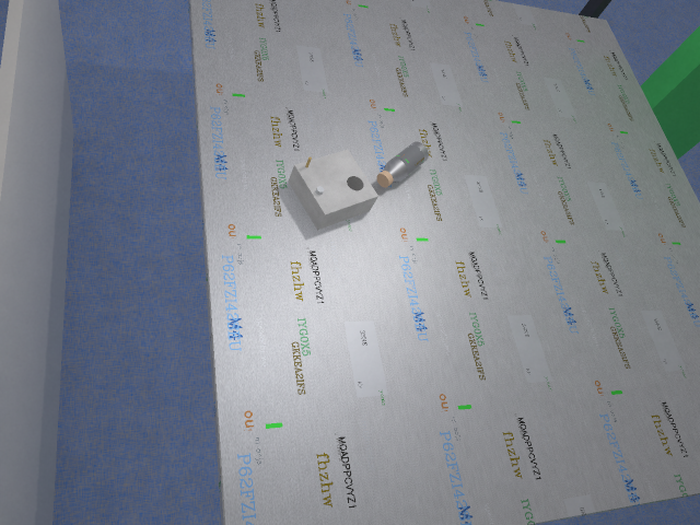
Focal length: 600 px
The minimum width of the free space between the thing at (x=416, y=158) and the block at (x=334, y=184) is 0.045 meters.
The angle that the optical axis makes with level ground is 56°.
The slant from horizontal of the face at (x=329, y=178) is 0°.
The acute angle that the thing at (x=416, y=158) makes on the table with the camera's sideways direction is 49°.
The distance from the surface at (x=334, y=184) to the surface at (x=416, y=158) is 0.202 meters.
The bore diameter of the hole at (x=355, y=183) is 0.032 meters.
